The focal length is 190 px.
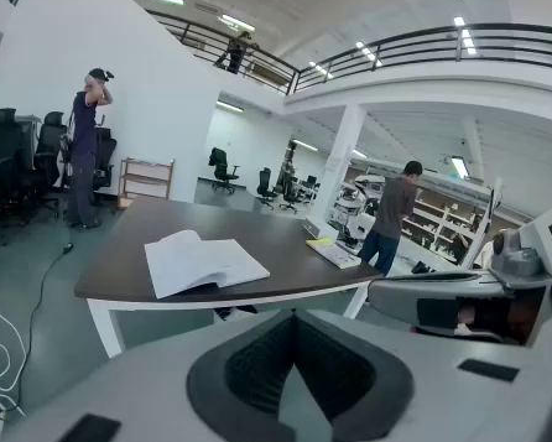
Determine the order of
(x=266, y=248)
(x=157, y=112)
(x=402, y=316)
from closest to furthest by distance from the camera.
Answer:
(x=402, y=316) → (x=266, y=248) → (x=157, y=112)

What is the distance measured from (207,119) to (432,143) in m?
4.15

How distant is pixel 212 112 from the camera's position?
8.280 feet

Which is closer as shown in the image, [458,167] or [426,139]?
[458,167]

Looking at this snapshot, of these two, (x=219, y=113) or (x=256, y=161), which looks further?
(x=256, y=161)

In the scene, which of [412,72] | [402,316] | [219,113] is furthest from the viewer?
[219,113]

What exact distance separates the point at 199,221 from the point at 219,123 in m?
4.75

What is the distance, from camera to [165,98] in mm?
2139

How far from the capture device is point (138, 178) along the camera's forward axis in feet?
7.57

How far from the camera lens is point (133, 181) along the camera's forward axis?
230.3 cm

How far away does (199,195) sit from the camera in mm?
3882

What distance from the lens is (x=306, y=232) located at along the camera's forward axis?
1.20 m

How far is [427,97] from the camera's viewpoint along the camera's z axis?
1.44 m

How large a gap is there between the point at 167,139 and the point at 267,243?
2465 millimetres

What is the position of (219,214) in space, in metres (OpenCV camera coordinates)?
(-0.320, -0.035, 1.045)

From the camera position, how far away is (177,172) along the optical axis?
2.59 metres

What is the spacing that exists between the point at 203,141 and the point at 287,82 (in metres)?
3.25

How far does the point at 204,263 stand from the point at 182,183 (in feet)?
8.46

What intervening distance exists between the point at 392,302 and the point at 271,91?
5.10 meters

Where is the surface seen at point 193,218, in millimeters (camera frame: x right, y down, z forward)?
(-411, -12, 901)

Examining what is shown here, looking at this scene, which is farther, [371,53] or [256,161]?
[256,161]

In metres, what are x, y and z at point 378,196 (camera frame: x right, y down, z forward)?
(1.244, -0.305, 2.089)

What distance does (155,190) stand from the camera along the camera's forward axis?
248.7cm
